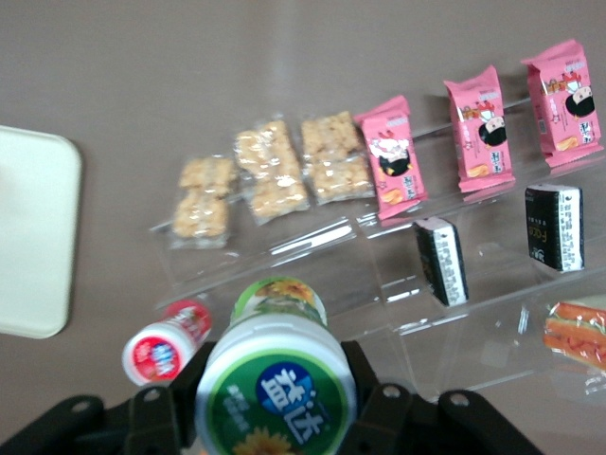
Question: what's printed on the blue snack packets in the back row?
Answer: Those packets are pink, not blue, and they show a cartoon figure with black hair along with some text.

Question: Find the distance between the green gum near (x=276, y=396) and the flat cream rectangular tray near (x=32, y=243). [inches]
Answer: approx. 19.8 in

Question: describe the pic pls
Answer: A gripper's black fingers are around a white container with a green label, above a clear plastic tray of small packaged snacks on a grey surface.

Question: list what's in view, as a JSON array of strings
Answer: ["white container with green label", "small red and white bottle", "pink snack packets", "clear-wrapped grain snacks", "black packages with white labels", "orange packaged food", "clear plastic tray", "pale rectangular object", "black gripper fingers"]

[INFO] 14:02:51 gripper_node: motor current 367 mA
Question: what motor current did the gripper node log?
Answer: 367 mA

Question: What's the camera's distance to the green gum near (x=276, y=396)? [inches]
Answer: approx. 4.5 in

Question: So how far away from us is the surface at (x=478, y=83) in this picture? [inches]
Answer: approx. 15.2 in

